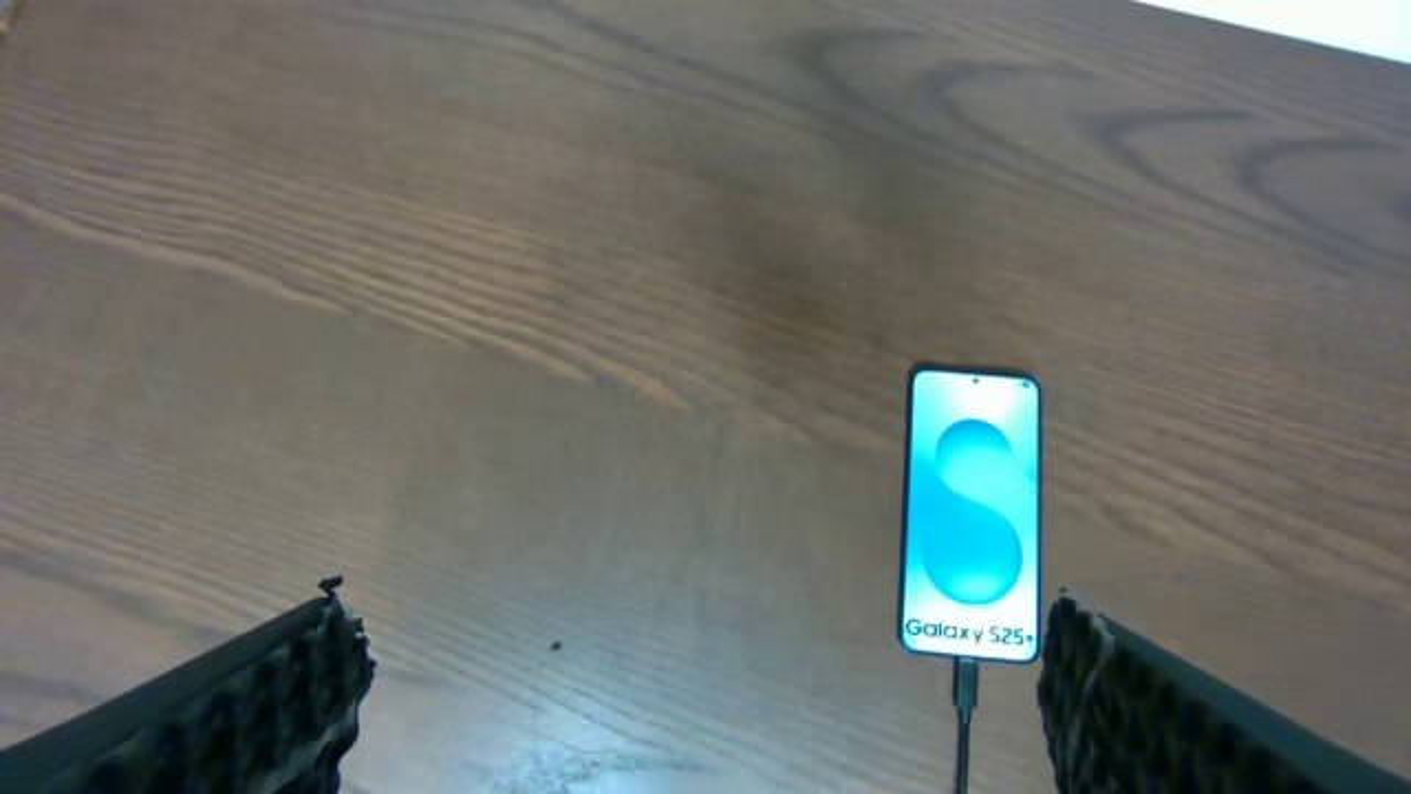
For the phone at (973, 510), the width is 2.9 inches.
